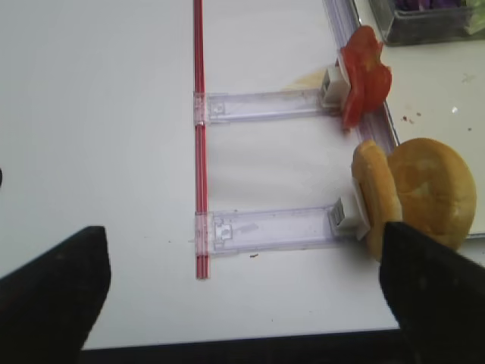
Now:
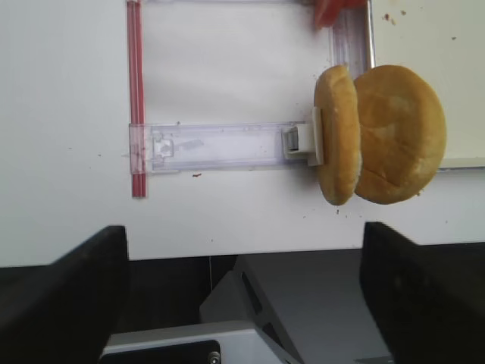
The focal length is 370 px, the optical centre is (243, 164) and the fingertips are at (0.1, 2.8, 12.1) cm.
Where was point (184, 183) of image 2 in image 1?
[243, 263]
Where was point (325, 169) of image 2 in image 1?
[372, 232]
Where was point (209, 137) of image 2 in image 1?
[263, 221]
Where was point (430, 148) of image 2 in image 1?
[461, 191]
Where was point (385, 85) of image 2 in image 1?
[411, 153]
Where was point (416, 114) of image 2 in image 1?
[442, 166]
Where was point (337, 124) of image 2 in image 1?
[373, 177]
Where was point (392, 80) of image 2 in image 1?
[416, 148]
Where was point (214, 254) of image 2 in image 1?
[276, 337]
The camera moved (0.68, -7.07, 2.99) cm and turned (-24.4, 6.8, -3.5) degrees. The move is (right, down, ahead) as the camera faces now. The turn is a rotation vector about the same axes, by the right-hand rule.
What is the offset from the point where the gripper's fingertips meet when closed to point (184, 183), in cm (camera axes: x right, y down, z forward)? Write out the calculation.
Match in image 1: (243, 263)
Lens distortion: small
Corrected for the turn = (243, 263) rotated by (24.4, -6.8, 3.5) degrees = (198, 101)
Disparity in y = 101 − 183 = -82 px
Pixels from centre = 101 − 164 = -63 px
Depth = (focal length × move down − pixels from centre × move ahead) ÷ disparity = (370 × (-7.07) − (-63) × 2.99) ÷ (-82) = (-2615.9 − (-188.37)) ÷ (-82) = -2427.53 ÷ (-82) = 29.6 cm
Right of the camera = (x − centre x) × depth ÷ focal length = (184 − 243) × 29.6 ÷ 370 = -4.7 cm
Down from the camera = (y − centre y) × depth ÷ focal length = (183 − 164) × 29.6 ÷ 370 = 1.5 cm
Offset = (right, down, depth) − fingertips = (-4.7, 1.5, 29.6) − (0.1, 2.8, 12.1) = (-4.8, -1.3, 17.5) cm
Between the fingers? no
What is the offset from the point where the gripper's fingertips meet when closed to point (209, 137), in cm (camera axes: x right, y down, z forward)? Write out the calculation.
Match in image 1: (263, 221)
Lens distortion: small
Corrected for the turn = (263, 221) rotated by (24.4, -6.8, 3.5) degrees = (220, 60)
Disparity in y = 60 − 137 = -77 px
Pixels from centre = 60 − 164 = -104 px
Depth = (focal length × move down − pixels from centre × move ahead) ÷ disparity = (370 × (-7.07) − (-104) × 2.99) ÷ (-77) = (-2615.9 − (-310.96)) ÷ (-77) = -2304.94 ÷ (-77) = 29.9 cm
Right of the camera = (x − centre x) × depth ÷ focal length = (209 − 243) × 29.9 ÷ 370 = -2.7 cm
Down from the camera = (y − centre y) × depth ÷ focal length = (137 − 164) × 29.9 ÷ 370 = -2.2 cm
Offset = (right, down, depth) − fingertips = (-2.7, -2.2, 29.9) − (0.1, 2.8, 12.1) = (-2.8, -5.0, 17.8) cm
Between the fingers? no
